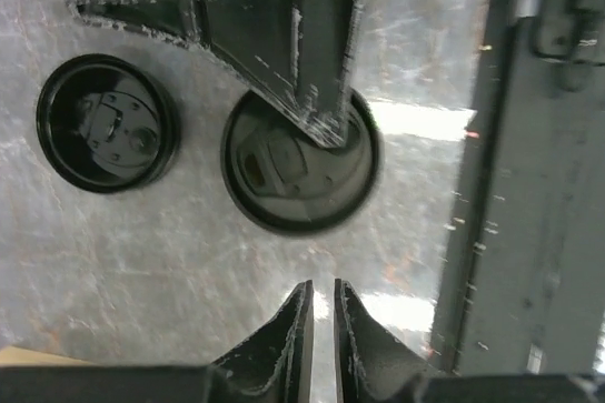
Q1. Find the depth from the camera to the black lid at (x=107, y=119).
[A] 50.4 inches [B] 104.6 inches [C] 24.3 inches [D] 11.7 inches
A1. D

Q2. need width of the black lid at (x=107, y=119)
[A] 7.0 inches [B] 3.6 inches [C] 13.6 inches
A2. B

